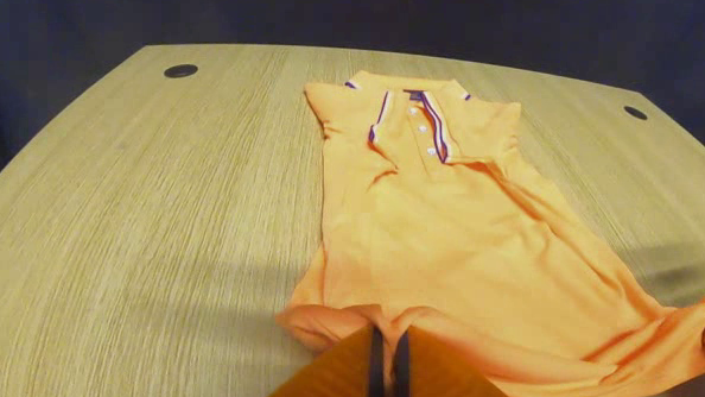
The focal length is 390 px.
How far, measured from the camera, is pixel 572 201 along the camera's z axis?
355mm

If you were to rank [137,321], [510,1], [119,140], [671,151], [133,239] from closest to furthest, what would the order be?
[137,321]
[133,239]
[119,140]
[671,151]
[510,1]

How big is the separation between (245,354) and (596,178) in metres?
0.423

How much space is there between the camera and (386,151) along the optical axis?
38.5 cm

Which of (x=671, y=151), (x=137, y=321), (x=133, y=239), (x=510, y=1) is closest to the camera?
(x=137, y=321)

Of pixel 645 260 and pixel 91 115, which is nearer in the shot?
pixel 645 260

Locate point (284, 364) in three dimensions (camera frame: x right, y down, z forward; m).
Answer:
(-0.046, 0.121, 0.221)

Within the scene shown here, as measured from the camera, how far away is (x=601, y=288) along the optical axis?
25.4 cm

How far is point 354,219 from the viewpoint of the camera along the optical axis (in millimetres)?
313

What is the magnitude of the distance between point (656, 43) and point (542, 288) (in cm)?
75.2

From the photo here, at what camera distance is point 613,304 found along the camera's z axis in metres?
0.241

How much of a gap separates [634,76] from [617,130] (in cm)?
31.1

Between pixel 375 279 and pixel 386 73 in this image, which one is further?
pixel 386 73

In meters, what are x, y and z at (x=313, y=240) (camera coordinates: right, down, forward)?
(-0.032, 0.039, 0.305)

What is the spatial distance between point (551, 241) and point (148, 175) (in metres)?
0.388

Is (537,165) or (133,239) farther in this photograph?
(537,165)

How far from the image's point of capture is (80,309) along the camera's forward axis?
0.224m

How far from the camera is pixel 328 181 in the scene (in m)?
0.354

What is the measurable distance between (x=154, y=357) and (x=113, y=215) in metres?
0.161

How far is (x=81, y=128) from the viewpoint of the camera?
15.83 inches

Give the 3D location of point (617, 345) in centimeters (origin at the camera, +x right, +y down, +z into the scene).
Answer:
(18.2, 12.3, 20.1)

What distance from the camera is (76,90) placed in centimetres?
59.2

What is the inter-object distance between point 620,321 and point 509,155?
0.237 meters
